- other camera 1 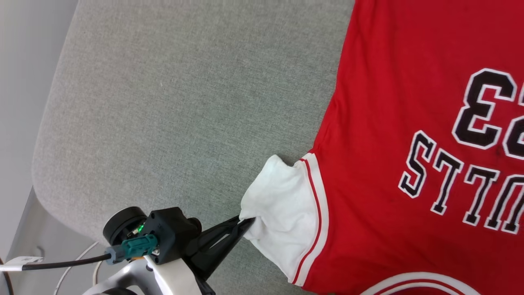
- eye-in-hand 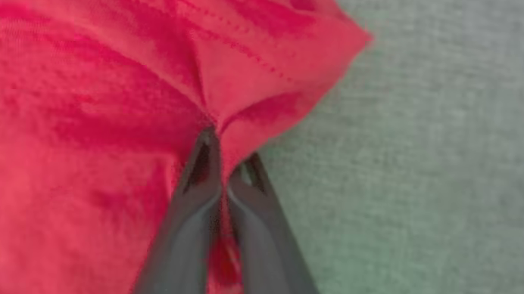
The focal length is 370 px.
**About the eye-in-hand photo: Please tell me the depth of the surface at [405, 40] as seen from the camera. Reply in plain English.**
By my estimate, the surface at [405, 40] is 10.5 centimeters from the camera.

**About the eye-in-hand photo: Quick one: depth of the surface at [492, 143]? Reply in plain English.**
Looking through the camera, the surface at [492, 143] is about 11.0 centimeters away.

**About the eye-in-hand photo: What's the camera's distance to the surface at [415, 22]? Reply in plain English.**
The depth at the surface at [415, 22] is 10.4 centimeters.

